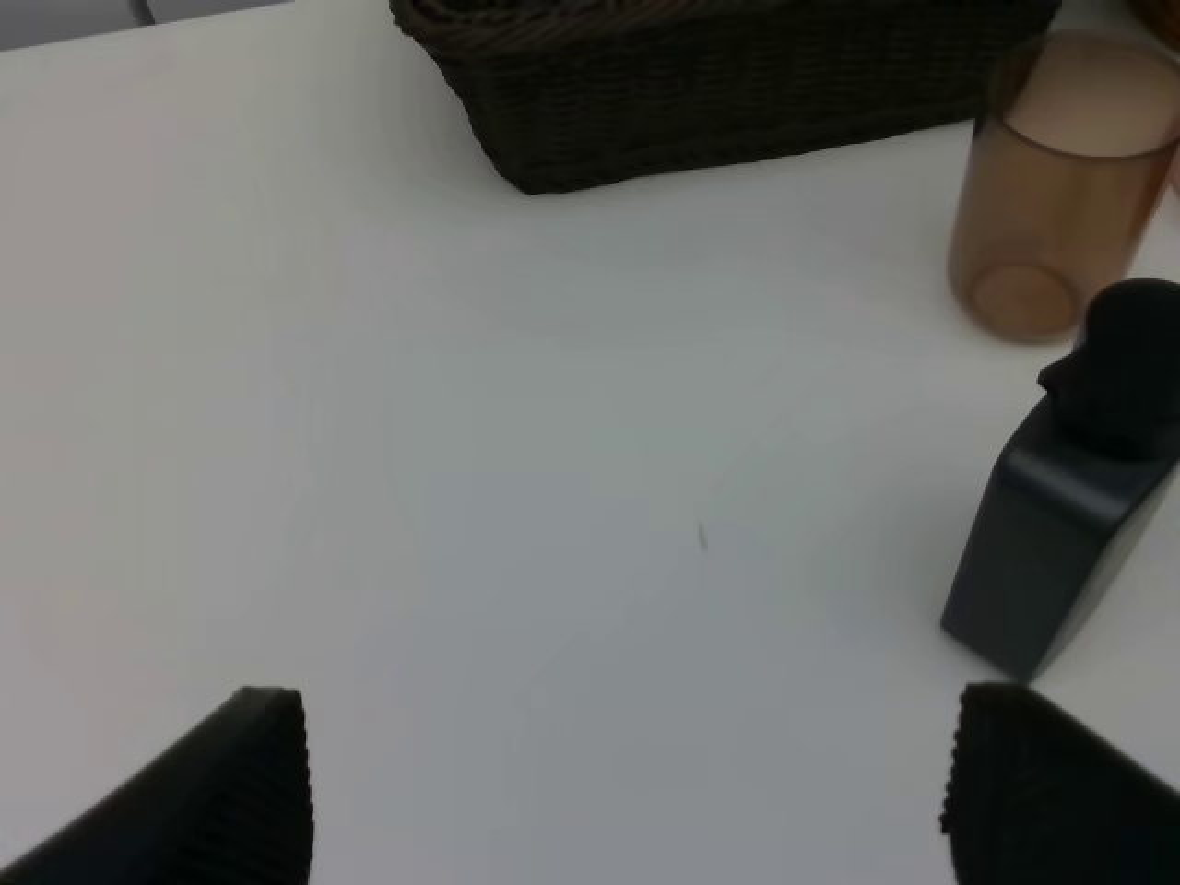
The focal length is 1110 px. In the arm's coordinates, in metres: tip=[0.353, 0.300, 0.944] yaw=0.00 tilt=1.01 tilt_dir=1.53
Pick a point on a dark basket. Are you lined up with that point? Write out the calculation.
Dark basket: at (719, 76)
Spot straight below the gripper: below the picture
Error right in the picture ≈ 0.058 m
Error up in the picture ≈ 0.337 m
Picture right, in the arm's axes = (cos(yaw), sin(yaw)) = (cos(0.00), sin(0.00)) = (1.000, 0.000)
Picture up, in the arm's axes = (-sin(yaw), cos(yaw)) = (0.000, 1.000)
Move = error right × picture right + error up × picture up = 0.058 × (1.000, 0.000) + 0.337 × (0.000, 1.000) = (0.058, 0.337) m
Goal = tip + move = (0.353, 0.300) + (0.058, 0.337) = (0.411, 0.637) m
Length of the move = √(0.058² + 0.337²) = 0.342 m
Lined up (within 0.02 m)? 0.342 ≥ 0.02, so no
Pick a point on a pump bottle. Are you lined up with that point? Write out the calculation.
Pump bottle: at (1070, 535)
Spot straight below the gripper: below the picture
Error right in the picture ≈ 0.124 m
Error up in the picture ≈ 0.098 m
Picture right, in the arm's axes = (cos(yaw), sin(yaw)) = (cos(0.00), sin(0.00)) = (1.000, 0.000)
Picture up, in the arm's axes = (-sin(yaw), cos(yaw)) = (0.000, 1.000)
Move = error right × picture right + error up × picture up = 0.124 × (1.000, 0.000) + 0.098 × (0.000, 1.000) = (0.124, 0.098) m
Goal = tip + move = (0.353, 0.300) + (0.124, 0.098) = (0.477, 0.398) m
Length of the move = √(0.124² + 0.098²) = 0.158 m
Lined up (within 0.02 m)? 0.158 ≥ 0.02, so no
